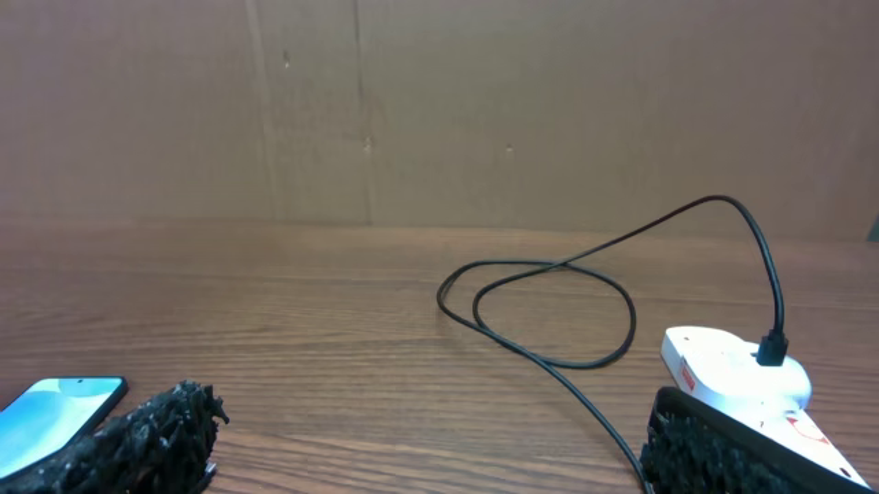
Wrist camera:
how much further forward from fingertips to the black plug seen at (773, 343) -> 6.2 in
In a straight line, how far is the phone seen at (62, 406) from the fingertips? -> 14.7 in
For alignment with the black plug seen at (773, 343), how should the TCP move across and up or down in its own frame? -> 8.3 in right; 3.9 in down
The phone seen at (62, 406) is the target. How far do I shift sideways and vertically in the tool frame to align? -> 11.0 in left; 6.9 in down
